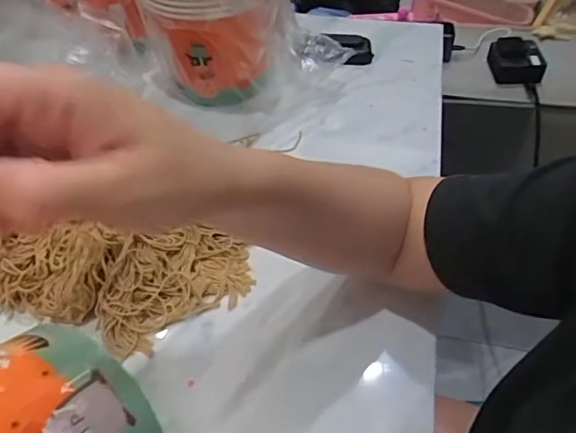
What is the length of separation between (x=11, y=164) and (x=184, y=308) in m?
0.312

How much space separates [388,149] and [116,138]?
0.459 m

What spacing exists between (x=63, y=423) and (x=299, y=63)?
52.3 cm

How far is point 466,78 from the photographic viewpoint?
83.5cm

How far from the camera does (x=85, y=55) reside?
0.650 meters

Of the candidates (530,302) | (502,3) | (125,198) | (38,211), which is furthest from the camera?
(502,3)

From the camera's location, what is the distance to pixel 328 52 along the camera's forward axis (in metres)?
0.648

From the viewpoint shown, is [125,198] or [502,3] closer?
[125,198]

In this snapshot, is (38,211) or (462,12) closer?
(38,211)

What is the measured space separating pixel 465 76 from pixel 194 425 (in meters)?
0.691

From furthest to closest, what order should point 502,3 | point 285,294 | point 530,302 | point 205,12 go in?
point 502,3
point 205,12
point 285,294
point 530,302

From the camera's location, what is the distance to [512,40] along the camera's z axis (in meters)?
0.808

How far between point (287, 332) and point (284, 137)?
270 millimetres

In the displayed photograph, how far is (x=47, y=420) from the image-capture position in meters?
0.248

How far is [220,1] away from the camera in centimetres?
55.2

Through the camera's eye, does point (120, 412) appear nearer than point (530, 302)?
Yes

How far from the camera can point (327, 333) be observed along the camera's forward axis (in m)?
0.452

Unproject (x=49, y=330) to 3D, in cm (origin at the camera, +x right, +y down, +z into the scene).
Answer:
(-14.0, 6.7, 29.9)

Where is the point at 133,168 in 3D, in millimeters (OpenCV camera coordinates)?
(-60, -18, 197)

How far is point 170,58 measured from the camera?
64.5 centimetres

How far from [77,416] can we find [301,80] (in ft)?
1.689

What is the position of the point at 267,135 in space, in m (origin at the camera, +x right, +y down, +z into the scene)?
(-0.025, -0.101, 0.638)

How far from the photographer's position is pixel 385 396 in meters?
0.412
